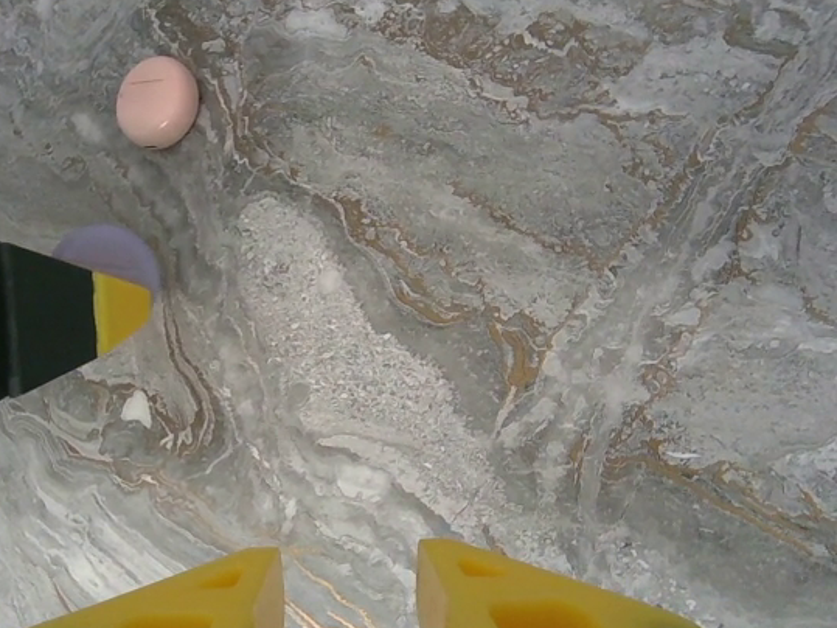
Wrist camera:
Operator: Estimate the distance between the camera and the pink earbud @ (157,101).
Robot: About 32.0 cm
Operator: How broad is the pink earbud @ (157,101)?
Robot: About 4.9 cm
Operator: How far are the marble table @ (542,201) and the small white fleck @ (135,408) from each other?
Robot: About 22.6 cm
